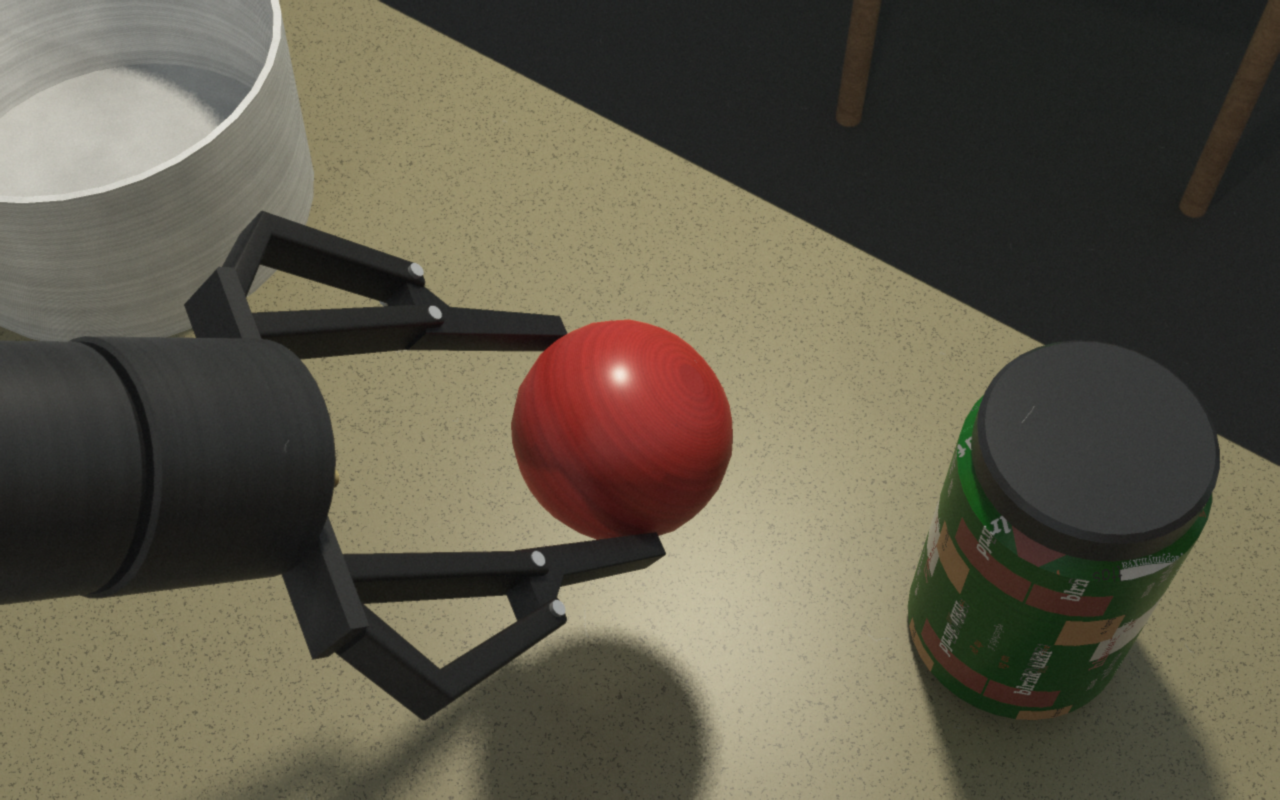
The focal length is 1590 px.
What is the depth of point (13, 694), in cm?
58.0
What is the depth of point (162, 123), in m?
0.731
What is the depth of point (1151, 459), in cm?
48.1
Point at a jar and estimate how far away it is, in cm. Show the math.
Location: (1060, 526)
Edge pixels: (950, 463), (1163, 594)
Apparent size = sqrt((1163 - 950)^2 + (594 - 463)^2) = 250 px
Physical size: about 7.8 cm
Depth = focal length * physical size / apparent size = 1590 * 7.8 / 250 = 49.6 cm
